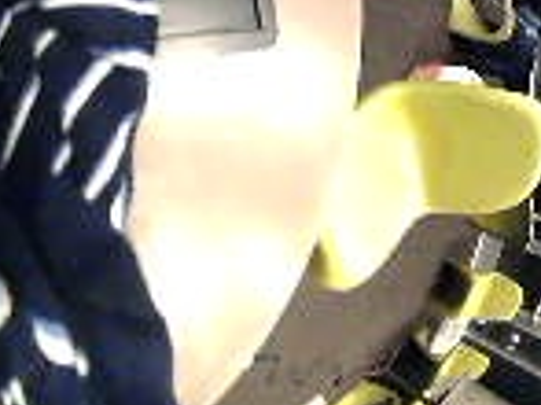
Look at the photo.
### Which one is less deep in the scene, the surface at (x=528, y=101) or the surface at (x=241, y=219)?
the surface at (x=241, y=219)

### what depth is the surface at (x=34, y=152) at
approx. 0.106 m

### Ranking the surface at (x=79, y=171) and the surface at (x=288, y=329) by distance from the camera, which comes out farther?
the surface at (x=288, y=329)

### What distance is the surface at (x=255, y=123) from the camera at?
approx. 0.177 m

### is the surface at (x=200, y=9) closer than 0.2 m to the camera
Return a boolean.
true

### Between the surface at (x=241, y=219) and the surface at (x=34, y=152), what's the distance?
approx. 0.131 m

